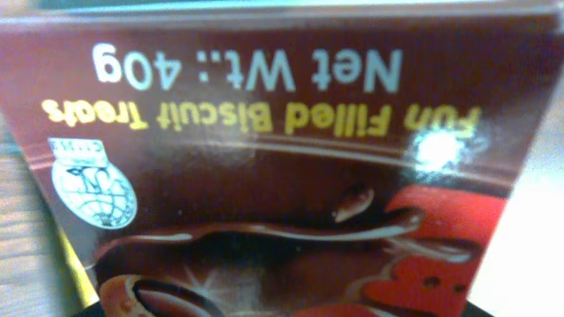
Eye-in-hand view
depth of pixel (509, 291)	11 inches
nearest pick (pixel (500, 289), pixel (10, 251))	Pixel (10, 251)
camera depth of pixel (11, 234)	8 inches
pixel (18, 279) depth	8 inches
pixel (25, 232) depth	8 inches
